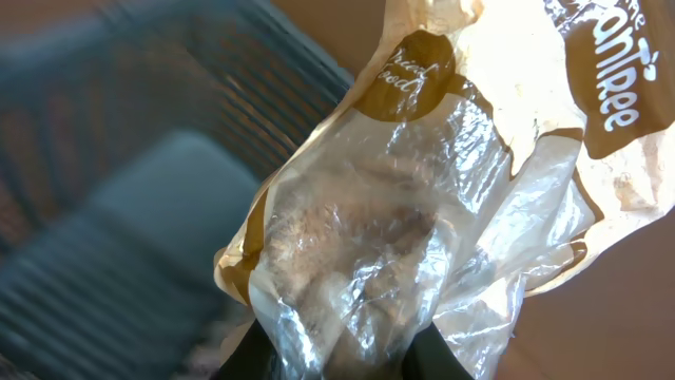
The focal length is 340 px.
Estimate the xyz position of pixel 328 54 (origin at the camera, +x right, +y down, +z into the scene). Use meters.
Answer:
(-0.014, -0.198, 0.496)

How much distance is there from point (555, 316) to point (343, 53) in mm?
624

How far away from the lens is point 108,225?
0.435m

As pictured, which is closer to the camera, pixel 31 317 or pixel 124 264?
pixel 31 317

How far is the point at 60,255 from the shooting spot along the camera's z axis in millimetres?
397

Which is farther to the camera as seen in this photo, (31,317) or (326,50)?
(326,50)

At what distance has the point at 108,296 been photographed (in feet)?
1.322

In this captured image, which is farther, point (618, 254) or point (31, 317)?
point (618, 254)

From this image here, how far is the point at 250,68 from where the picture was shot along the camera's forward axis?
19.37 inches

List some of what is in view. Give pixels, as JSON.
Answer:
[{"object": "crinkled plastic bag", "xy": [423, 190]}]

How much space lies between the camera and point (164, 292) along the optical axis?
0.434 meters

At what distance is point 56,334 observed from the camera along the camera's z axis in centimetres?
36.6

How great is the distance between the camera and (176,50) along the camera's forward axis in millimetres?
460

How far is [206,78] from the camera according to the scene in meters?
0.487

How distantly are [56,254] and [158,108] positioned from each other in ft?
0.725

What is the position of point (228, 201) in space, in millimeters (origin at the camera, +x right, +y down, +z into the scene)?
(-170, 16, 530)

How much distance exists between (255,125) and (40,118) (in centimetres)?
25.9

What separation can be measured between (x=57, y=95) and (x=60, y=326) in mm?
266
